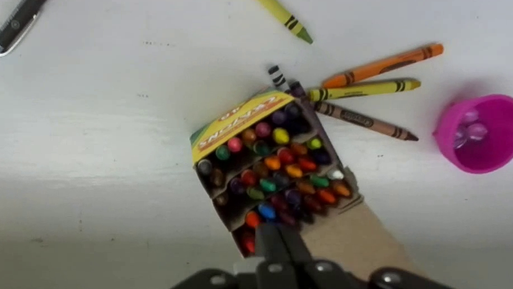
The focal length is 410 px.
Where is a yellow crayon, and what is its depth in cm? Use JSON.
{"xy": [396, 85], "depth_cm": 31.6}
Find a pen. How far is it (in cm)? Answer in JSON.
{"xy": [13, 31], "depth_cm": 28.8}
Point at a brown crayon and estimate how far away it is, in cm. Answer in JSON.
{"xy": [332, 111], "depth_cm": 32.1}
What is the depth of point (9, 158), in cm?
32.9
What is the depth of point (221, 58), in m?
0.310
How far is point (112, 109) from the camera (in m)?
0.319
